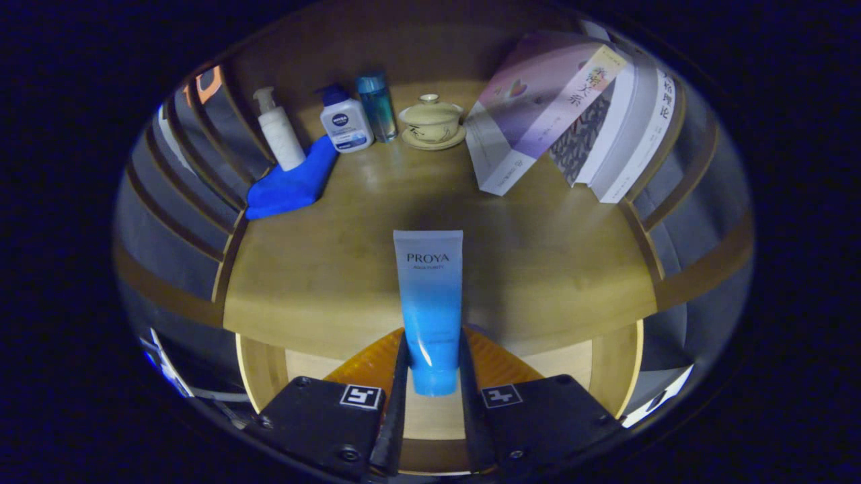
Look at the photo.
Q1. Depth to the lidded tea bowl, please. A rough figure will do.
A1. It's 8 inches away.

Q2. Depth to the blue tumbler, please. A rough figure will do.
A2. It's 9 inches away.

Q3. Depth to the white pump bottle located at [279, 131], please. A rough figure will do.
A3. It's 8 inches away.

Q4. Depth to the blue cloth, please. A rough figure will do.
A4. It's 9 inches away.

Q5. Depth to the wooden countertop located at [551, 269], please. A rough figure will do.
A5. It's 7 inches away.

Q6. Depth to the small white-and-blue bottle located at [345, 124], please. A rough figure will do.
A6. It's 9 inches away.

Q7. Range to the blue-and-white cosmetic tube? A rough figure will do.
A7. Somewhere near 4 inches.

